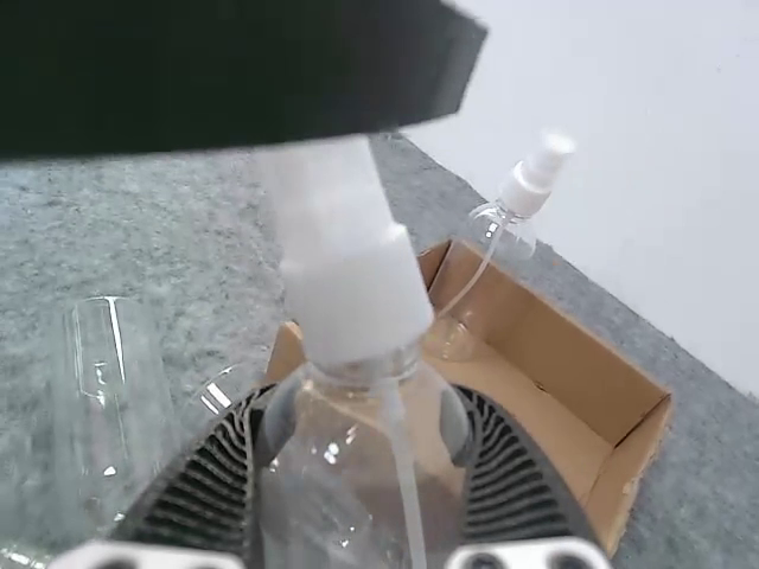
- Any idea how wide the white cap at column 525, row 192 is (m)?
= 0.019
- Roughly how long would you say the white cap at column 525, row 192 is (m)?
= 0.044
